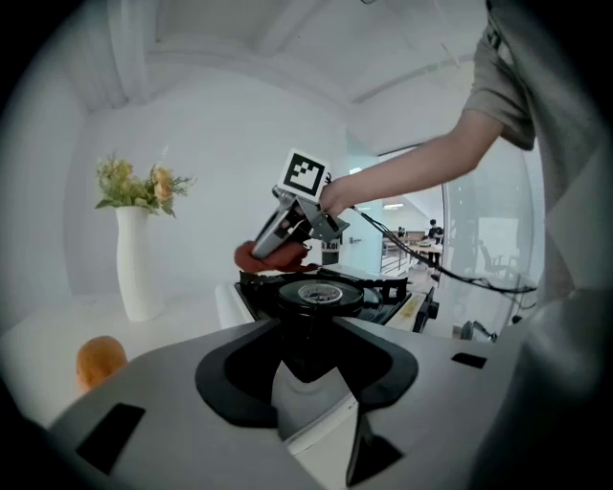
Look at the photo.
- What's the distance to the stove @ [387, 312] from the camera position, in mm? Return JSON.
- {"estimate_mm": 157}
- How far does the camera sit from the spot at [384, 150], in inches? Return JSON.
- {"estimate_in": 71.4}
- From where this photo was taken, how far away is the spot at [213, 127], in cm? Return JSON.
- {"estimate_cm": 74.9}
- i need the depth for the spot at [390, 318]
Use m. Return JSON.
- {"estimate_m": 0.142}
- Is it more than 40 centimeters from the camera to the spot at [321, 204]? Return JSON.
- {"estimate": false}
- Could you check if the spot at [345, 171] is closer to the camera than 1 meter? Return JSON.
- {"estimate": false}
